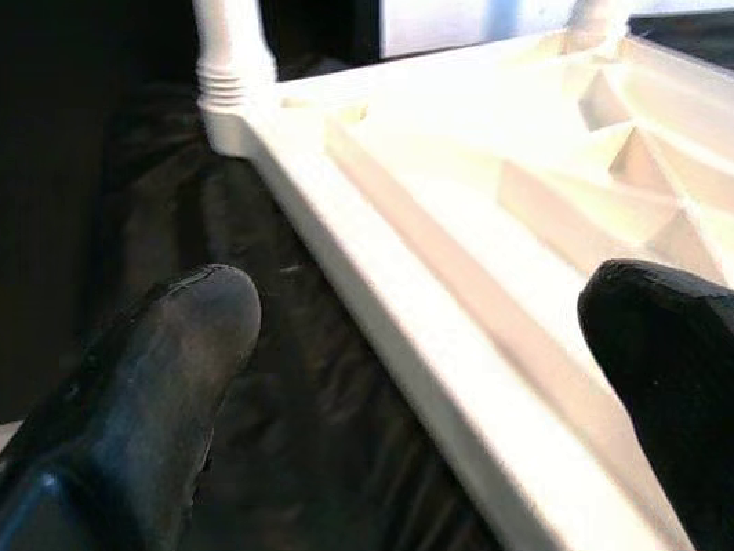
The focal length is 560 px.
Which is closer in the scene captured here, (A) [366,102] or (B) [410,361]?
(B) [410,361]

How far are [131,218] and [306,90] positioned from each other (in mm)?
129

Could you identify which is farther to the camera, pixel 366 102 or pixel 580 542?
pixel 366 102

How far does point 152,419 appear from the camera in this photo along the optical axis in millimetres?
66

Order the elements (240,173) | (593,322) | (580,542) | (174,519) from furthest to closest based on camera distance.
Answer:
(240,173) → (580,542) → (593,322) → (174,519)

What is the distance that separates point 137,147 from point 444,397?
287mm

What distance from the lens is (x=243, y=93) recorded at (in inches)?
13.01

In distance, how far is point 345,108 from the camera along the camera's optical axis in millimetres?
344

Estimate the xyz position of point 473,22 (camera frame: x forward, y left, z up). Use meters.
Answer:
(0.539, -0.104, 0.246)

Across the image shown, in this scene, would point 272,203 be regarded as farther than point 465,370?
Yes

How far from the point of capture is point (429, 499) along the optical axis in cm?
18.0

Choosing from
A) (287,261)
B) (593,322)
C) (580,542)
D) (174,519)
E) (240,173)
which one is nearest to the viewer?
(174,519)

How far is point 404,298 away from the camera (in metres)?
0.225

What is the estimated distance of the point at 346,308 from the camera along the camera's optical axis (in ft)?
0.832

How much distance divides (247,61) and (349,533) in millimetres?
258

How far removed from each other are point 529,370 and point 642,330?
11.5 cm

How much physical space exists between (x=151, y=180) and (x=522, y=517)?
0.282 meters

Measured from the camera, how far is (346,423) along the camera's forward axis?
20.4 centimetres

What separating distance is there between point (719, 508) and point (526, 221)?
0.747 feet

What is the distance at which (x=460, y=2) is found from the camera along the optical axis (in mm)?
525

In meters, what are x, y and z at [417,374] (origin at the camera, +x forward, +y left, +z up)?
(0.210, -0.019, -0.037)

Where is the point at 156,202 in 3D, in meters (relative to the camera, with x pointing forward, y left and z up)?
(0.325, 0.121, 0.042)

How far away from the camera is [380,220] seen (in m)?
0.259
